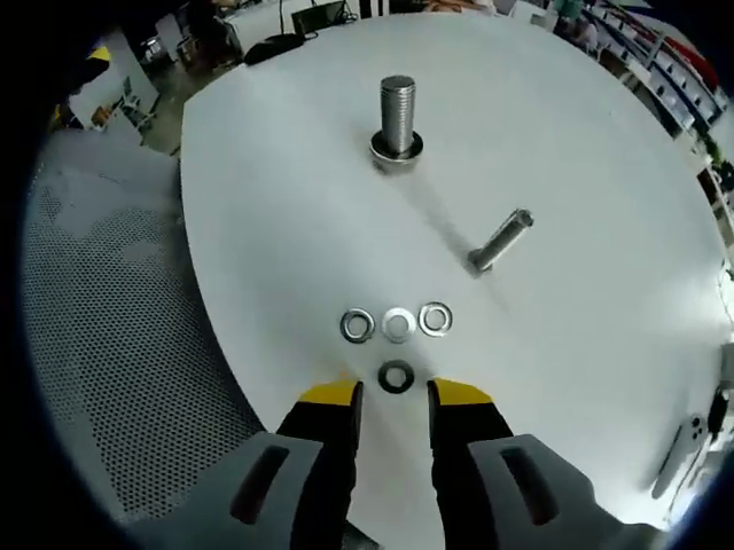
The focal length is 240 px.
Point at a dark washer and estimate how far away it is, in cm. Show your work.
Position in the image: (396, 376)
Opposite edges: (377, 376), (413, 376)
Apparent size = 413 - 377 = 36 px
Actual size: about 2.0 cm
Distance = focal length * actual size / apparent size = 240 * 2.0 / 36 = 13.3 cm
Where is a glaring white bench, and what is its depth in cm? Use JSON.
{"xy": [574, 172], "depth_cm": 16.3}
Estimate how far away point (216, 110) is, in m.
0.210
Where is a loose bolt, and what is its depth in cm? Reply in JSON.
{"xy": [501, 241], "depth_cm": 10.3}
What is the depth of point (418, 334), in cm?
13.2
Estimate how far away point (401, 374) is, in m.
0.126
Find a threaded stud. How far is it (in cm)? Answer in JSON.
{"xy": [398, 118], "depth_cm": 11.9}
